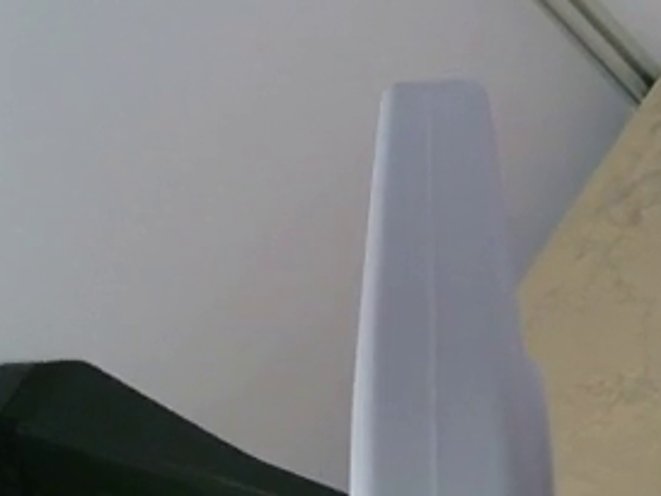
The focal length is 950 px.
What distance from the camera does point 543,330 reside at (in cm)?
70.2

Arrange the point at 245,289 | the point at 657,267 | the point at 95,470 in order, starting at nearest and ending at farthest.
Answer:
the point at 95,470, the point at 657,267, the point at 245,289

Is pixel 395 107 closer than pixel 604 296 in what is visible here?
Yes

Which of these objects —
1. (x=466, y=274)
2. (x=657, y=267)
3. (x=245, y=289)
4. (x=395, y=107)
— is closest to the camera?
(x=466, y=274)

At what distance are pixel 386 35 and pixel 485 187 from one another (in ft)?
2.27

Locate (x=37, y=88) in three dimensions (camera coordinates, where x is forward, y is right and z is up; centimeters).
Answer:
(68.3, -19.7, 10.7)

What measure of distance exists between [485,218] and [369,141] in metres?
0.69

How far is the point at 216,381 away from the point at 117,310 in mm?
93

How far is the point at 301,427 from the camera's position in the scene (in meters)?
0.78

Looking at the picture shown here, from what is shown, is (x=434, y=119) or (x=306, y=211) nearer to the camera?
(x=434, y=119)

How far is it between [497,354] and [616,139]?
81.1 centimetres

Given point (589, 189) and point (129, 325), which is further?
point (589, 189)

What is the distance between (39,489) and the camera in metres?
0.18

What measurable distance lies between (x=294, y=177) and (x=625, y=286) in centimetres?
26.6

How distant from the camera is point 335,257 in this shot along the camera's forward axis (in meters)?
0.77

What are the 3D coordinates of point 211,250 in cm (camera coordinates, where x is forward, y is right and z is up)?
(73.5, -8.7, -0.3)

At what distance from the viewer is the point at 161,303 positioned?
2.388ft

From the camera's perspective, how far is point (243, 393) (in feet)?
2.48

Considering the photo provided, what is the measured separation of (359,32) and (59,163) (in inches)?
9.57

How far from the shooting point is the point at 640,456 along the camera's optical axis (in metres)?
0.54

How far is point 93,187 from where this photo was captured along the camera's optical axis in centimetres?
70.2

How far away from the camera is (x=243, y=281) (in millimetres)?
746

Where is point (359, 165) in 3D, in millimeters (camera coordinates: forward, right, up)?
(764, 25, 65)
